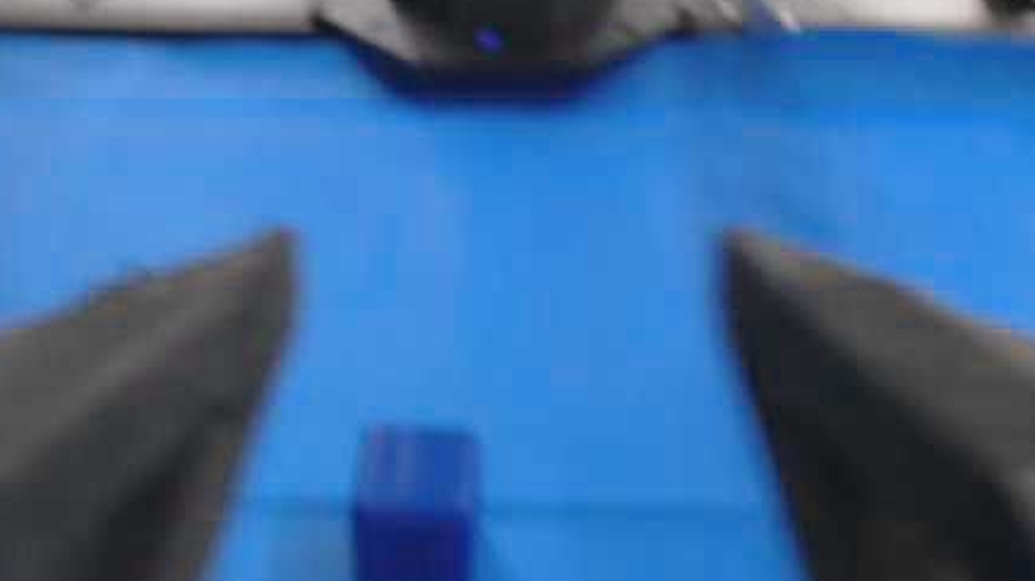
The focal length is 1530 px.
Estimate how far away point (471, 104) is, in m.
0.75
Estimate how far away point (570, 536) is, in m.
0.52
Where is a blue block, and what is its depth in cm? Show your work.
Position in the image: (416, 510)
Opposite edges: (351, 516), (476, 516)
Apparent size = 476 - 351 = 125 px
True size: about 3.9 cm
Depth = focal length * true size / apparent size = 1530 * 3.9 / 125 = 47.7 cm
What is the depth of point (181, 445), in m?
0.12
